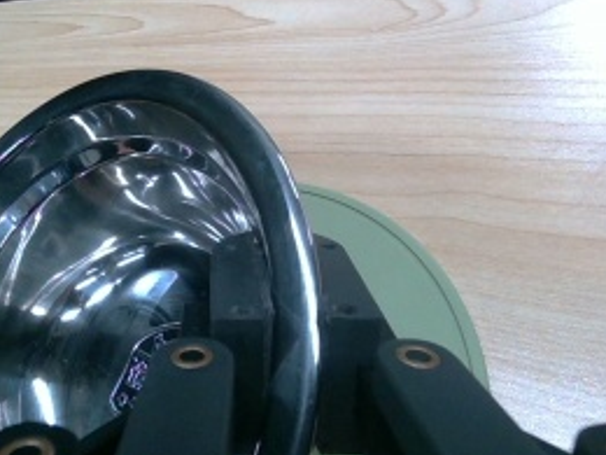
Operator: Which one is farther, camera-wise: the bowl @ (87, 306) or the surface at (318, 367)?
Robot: The bowl @ (87, 306), by depth.
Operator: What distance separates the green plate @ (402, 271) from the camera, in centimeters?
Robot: 16.6 cm, roughly.
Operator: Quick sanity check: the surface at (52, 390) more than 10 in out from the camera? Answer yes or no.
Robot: No.
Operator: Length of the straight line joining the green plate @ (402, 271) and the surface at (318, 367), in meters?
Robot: ~0.093 m
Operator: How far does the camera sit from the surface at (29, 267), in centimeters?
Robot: It's 15.9 cm away.
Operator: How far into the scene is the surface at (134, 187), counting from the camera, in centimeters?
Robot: I'd estimate 15.8 cm.
